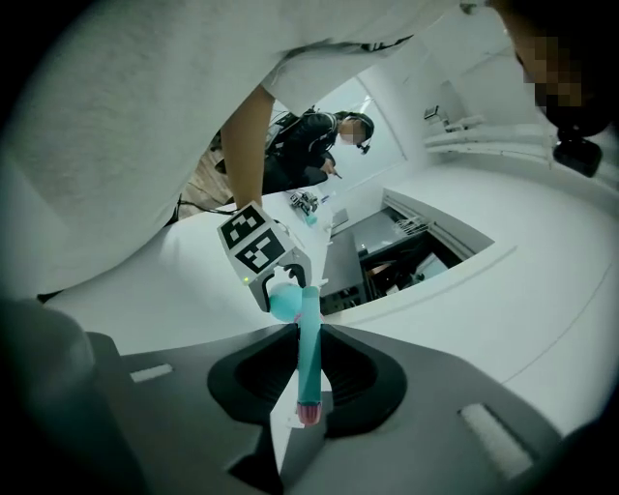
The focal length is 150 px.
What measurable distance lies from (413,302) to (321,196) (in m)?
1.786

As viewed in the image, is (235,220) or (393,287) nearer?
(235,220)

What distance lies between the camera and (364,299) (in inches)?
44.97

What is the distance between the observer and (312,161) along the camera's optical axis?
84.6cm

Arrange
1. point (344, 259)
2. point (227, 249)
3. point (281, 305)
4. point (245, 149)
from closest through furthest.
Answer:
point (227, 249), point (245, 149), point (281, 305), point (344, 259)

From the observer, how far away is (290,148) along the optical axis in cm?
80.2

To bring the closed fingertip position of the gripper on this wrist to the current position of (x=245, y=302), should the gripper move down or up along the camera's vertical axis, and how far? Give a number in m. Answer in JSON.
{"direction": "down", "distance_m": 0.099}

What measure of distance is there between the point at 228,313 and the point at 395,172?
2647 millimetres

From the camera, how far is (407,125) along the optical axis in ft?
5.139

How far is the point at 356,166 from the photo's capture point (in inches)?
79.16

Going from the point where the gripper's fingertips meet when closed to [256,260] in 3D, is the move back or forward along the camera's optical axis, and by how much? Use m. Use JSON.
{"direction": "forward", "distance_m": 0.068}

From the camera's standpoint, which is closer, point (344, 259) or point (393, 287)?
point (344, 259)

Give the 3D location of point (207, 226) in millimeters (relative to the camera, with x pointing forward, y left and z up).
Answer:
(360, 291, 61)

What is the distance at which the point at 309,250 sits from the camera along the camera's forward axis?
0.882 meters

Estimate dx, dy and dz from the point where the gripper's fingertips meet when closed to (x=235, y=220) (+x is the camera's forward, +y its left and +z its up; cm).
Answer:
(6.8, 9.0, 8.8)

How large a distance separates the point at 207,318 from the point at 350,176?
93.79 inches

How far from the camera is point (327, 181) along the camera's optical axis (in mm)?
2151

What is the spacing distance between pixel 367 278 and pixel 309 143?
4.000 feet

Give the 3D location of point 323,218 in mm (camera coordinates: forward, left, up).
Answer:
(1514, -134, 308)

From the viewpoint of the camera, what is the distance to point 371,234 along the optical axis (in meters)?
2.032

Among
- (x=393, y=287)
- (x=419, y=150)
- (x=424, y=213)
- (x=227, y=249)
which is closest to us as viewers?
(x=227, y=249)

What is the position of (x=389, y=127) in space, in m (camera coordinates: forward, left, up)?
(1.637, -1.161, 1.795)

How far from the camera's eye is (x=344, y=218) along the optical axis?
161.0 cm

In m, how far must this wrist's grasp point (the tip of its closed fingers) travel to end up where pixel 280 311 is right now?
0.167

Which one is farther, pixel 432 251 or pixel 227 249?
pixel 432 251

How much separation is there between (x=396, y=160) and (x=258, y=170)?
250.6 cm

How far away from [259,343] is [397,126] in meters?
2.762
